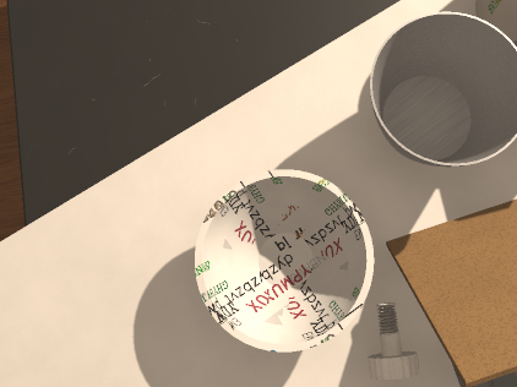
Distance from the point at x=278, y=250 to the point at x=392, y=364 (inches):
3.7
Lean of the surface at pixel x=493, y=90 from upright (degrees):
13
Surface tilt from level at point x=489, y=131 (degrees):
77
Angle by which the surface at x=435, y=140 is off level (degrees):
0
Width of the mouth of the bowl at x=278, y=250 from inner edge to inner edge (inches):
3.6
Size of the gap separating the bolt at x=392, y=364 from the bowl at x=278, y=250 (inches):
0.9
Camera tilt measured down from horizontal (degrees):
81
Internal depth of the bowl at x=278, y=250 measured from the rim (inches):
1.6
